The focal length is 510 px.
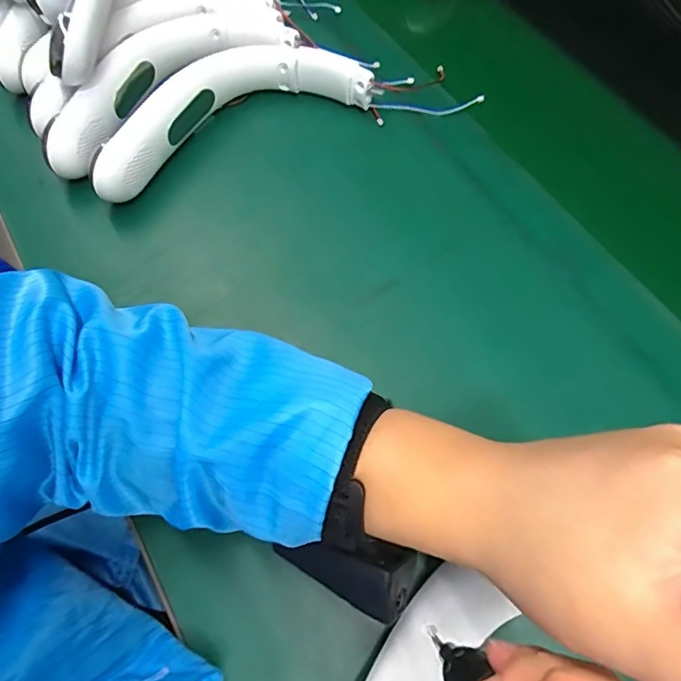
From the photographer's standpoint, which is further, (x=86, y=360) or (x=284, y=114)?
(x=284, y=114)

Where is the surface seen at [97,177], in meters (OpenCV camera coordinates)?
(-0.182, -0.122, 0.363)

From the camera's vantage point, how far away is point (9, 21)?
40.9 cm

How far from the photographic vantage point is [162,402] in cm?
24.1

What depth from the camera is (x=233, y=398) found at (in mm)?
235

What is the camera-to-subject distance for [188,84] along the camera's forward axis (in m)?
0.389

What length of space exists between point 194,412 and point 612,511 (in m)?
0.163

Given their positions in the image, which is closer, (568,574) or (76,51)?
(568,574)

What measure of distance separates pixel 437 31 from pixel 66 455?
0.589 metres

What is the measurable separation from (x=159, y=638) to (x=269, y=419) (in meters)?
0.153

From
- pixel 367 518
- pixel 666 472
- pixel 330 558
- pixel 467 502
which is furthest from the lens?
pixel 330 558

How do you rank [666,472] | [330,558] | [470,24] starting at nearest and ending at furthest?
1. [666,472]
2. [330,558]
3. [470,24]

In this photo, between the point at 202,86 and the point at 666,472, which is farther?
the point at 202,86

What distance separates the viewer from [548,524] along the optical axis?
0.176 meters

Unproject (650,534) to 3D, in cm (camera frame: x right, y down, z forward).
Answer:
(9.0, 5.6, 15.9)

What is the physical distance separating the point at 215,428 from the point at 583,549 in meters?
0.146

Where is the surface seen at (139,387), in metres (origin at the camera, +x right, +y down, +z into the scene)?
(-0.095, 0.022, 0.238)

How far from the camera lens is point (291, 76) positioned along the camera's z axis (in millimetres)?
428

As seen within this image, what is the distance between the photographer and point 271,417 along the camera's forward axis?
22.4cm

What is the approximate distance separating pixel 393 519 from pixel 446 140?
1.092 ft

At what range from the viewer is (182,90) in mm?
387

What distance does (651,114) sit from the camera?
6.553 ft

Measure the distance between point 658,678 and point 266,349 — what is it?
188 mm
